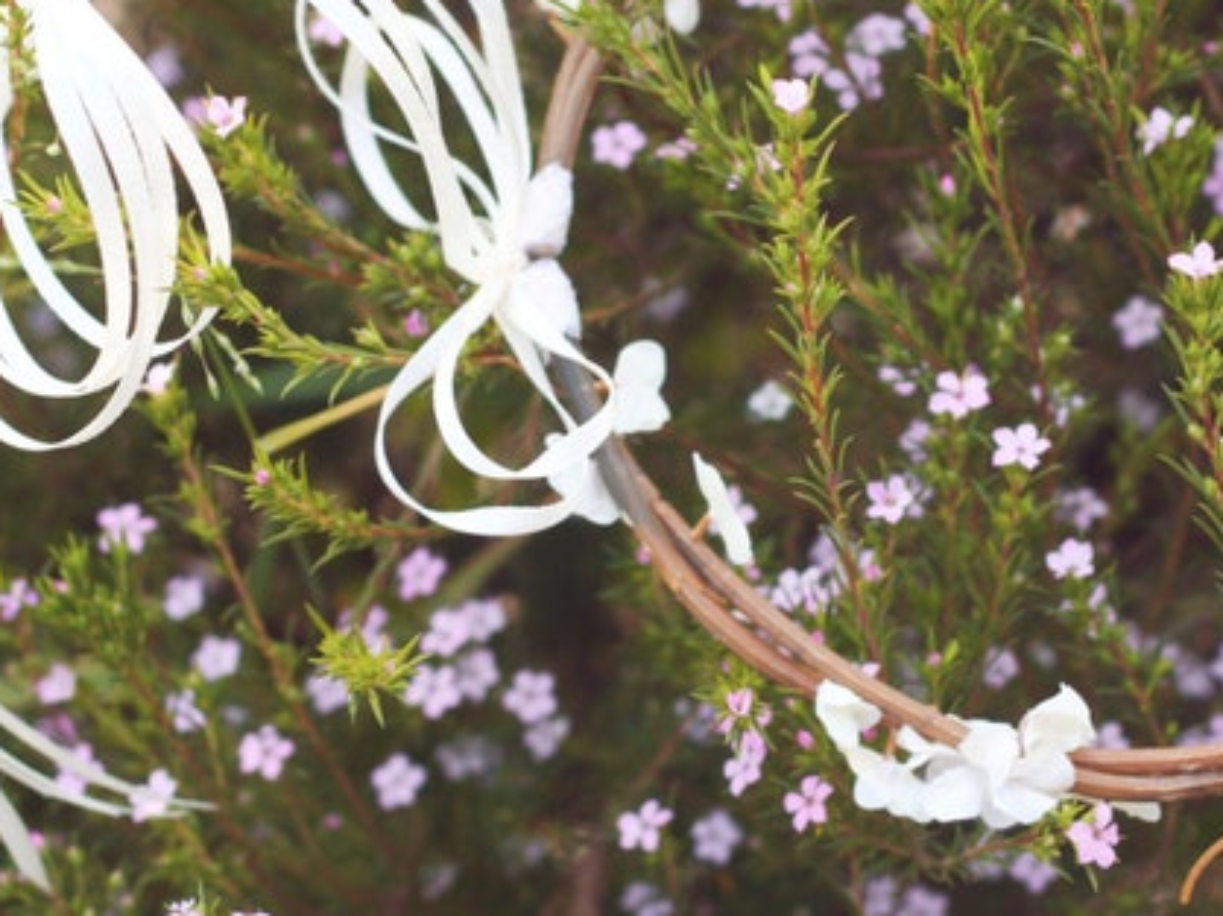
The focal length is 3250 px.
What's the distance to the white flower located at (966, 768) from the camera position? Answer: 53.0 centimeters
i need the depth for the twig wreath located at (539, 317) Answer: 53.8 centimeters
